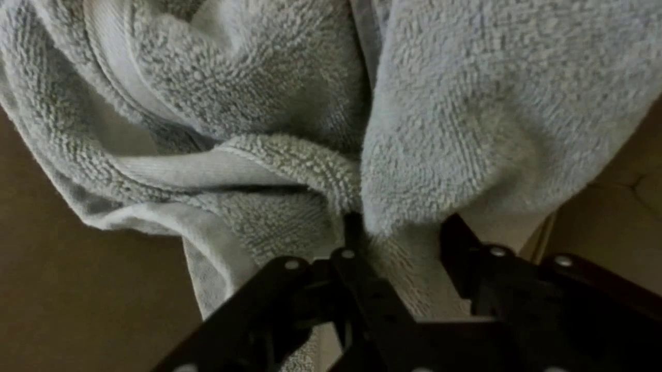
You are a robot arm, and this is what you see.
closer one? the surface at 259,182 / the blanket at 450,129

The blanket at 450,129.

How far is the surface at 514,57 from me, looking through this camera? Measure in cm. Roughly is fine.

11 cm from the camera.

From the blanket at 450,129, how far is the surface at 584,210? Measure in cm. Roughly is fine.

Straight line: 12 cm.

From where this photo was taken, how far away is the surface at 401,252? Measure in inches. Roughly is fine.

The camera is 6 in from the surface at 401,252.

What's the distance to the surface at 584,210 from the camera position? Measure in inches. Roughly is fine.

It's 8 in away.

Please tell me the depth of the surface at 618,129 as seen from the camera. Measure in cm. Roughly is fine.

Looks like 12 cm.

